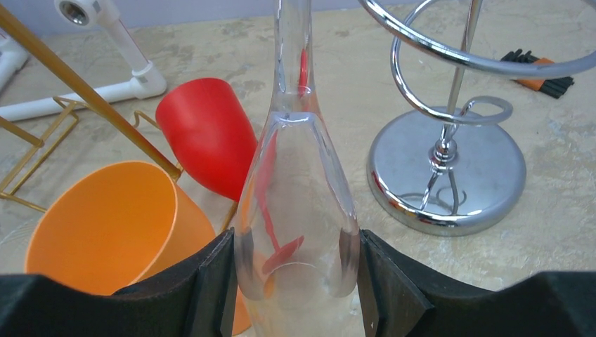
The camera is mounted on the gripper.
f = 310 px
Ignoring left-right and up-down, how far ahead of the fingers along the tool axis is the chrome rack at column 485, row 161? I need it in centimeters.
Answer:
12.3 centimeters.
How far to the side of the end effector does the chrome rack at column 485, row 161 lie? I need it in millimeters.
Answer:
176 millimeters to the right.
